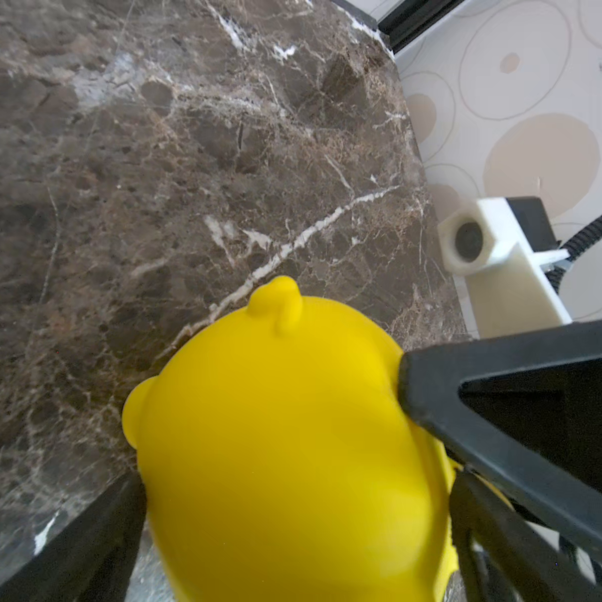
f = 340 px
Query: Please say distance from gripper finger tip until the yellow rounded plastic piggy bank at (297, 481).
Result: About 1.8 cm.
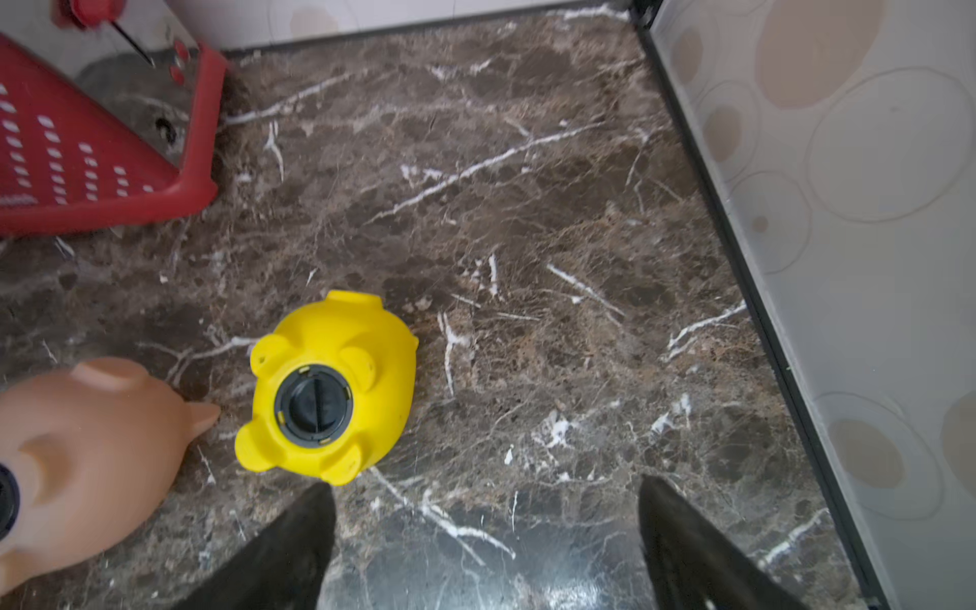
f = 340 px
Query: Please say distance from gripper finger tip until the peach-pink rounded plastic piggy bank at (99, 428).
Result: About 25.3 cm.
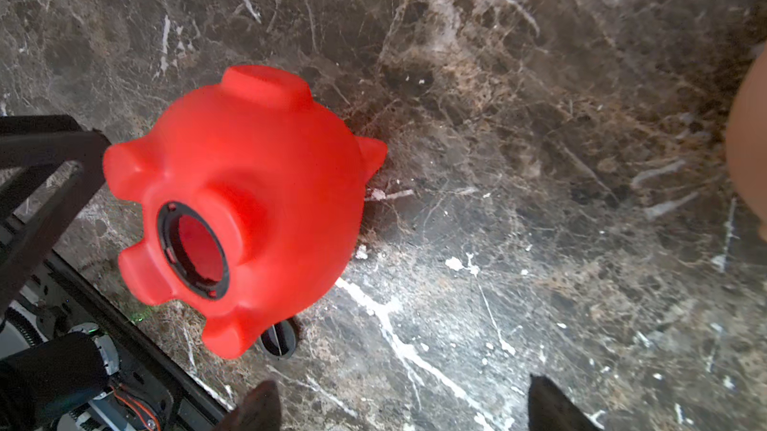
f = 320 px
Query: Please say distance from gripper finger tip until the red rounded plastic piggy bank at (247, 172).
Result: About 9.2 cm.
